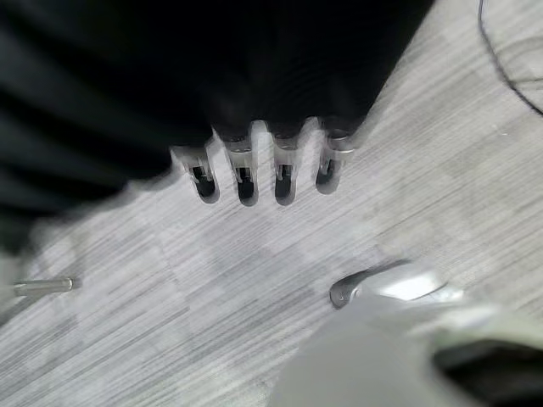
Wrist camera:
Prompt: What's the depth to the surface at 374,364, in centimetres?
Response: 20.7 cm or so.

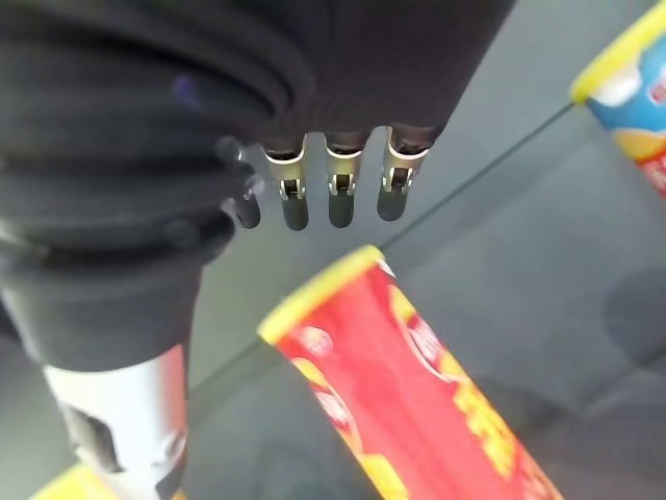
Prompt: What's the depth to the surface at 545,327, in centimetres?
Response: 30.8 cm or so.

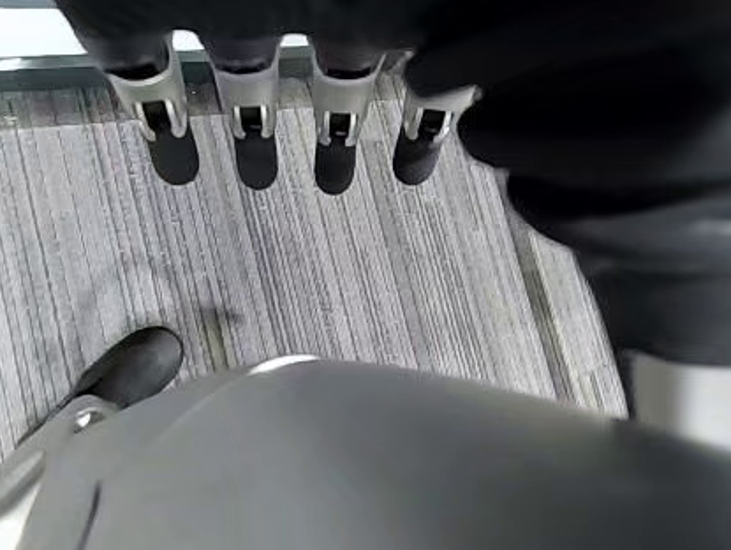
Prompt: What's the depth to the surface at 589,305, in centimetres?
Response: 82.6 cm or so.

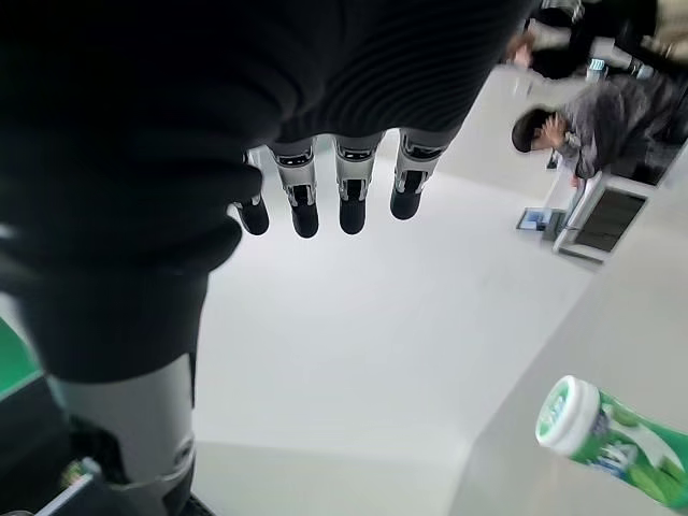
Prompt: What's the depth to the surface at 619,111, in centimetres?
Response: 142.5 cm or so.

